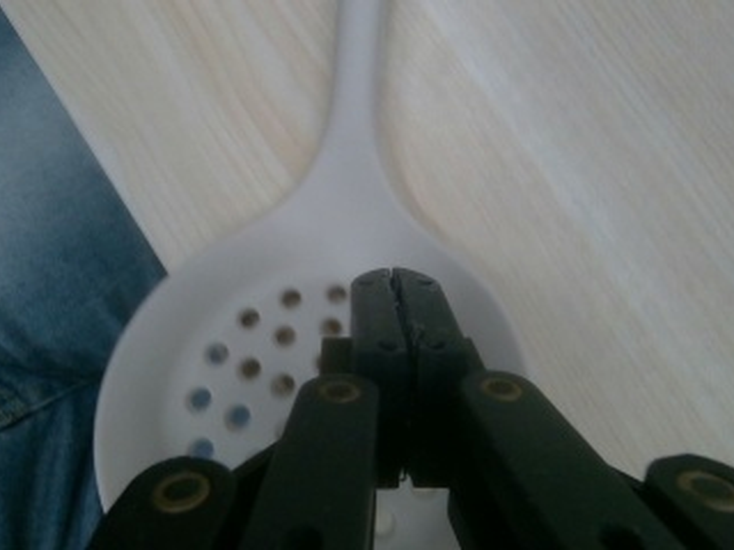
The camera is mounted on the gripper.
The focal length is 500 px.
the spot at pixel (430, 402) depth = 0.079 m
more distant: the spot at pixel (636, 276) or the spot at pixel (388, 294) = The spot at pixel (636, 276)
camera depth of the spot at pixel (611, 216) = 0.148 m
